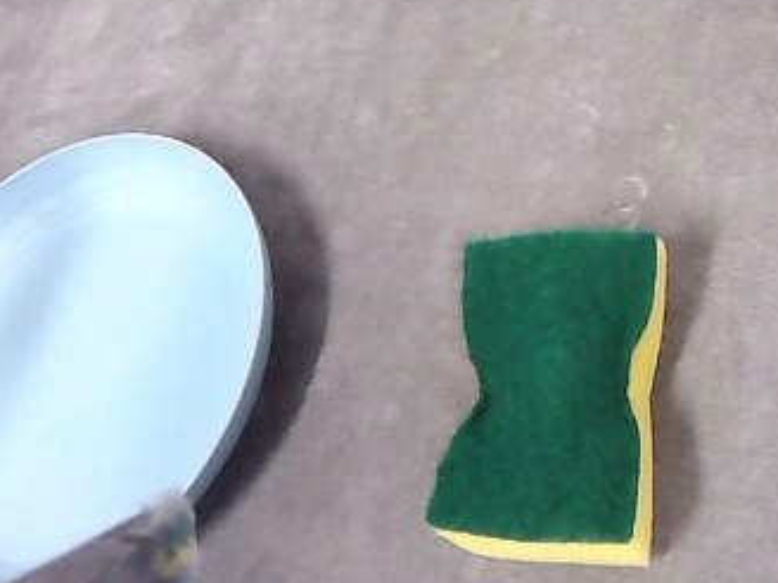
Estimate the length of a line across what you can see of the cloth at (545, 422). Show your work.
True span ≈ 10.3 cm
Edge pixels: (538, 559), (557, 230)
Span in pixels = sqrt((557 - 538)^2 + (559 - 230)^2) = 330 px
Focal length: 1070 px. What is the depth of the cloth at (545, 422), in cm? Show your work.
Depth = focal length * true span / span in pixels = 1070 * 10.3 / 330 = 33.4 cm
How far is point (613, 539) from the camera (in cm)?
30.3
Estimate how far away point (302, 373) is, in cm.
39.9
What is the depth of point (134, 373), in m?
0.423
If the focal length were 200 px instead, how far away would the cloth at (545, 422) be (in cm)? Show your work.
Depth = focal length * true span / span in pixels = 200 * 10.3 / 330 = 6.2 cm
